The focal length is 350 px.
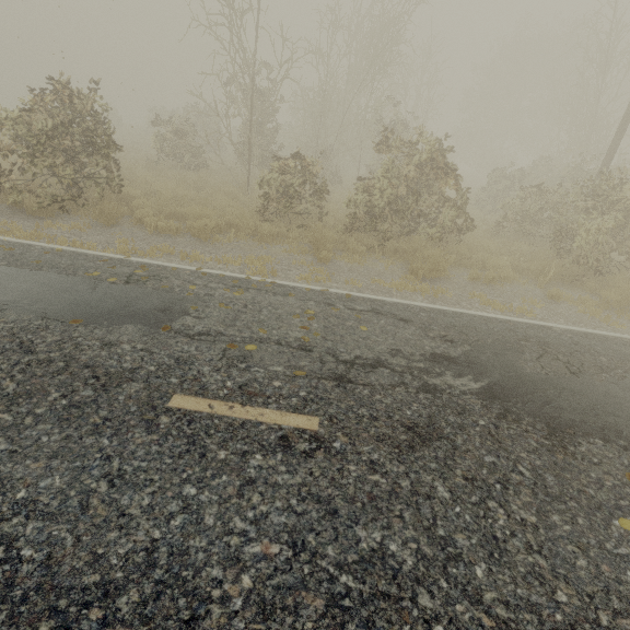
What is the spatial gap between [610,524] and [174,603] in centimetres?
343

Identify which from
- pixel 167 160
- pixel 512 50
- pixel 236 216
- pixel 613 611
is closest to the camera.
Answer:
pixel 613 611

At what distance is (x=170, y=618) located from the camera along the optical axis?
6.89 feet

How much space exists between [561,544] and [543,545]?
0.17 meters

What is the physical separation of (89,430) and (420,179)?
34.3ft

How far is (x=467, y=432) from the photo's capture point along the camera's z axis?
3.71m

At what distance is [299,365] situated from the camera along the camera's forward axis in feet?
14.2

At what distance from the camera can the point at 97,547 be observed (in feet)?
7.73

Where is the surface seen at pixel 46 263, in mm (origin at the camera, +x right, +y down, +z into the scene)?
(-4652, -908, 6050)

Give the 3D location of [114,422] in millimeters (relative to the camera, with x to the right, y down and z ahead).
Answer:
(-1826, 975, 3223)

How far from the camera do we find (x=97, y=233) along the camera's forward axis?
27.2 feet

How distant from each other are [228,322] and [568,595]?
436 cm

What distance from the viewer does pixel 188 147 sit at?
55.2ft

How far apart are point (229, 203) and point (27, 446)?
32.2ft

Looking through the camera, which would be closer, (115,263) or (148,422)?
(148,422)

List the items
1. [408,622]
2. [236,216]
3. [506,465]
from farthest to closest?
1. [236,216]
2. [506,465]
3. [408,622]

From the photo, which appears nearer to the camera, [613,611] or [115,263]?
[613,611]

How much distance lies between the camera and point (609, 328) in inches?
287

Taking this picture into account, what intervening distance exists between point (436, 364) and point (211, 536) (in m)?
3.41

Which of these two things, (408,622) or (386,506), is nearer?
(408,622)

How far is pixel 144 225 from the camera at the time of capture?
9083 millimetres

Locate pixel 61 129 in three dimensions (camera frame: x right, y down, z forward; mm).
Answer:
(-6099, -4474, 8307)

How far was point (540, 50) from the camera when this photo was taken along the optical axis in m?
31.0
